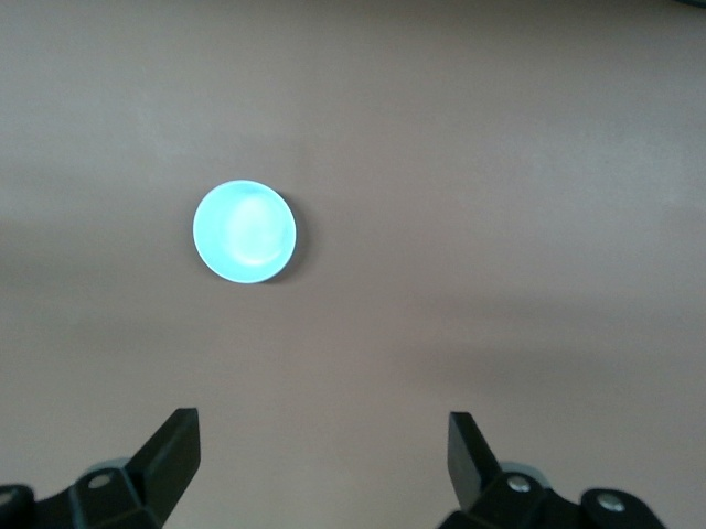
> Report the depth value at the surface at column 199, row 313. (Unit: inches) Return JSON.
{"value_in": 22}
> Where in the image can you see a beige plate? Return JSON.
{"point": null}
> Give the depth of the surface at column 557, row 430 relative to the camera. (Unit: inches) Return JSON.
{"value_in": 23}
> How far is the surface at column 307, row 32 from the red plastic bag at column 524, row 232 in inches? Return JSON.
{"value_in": null}
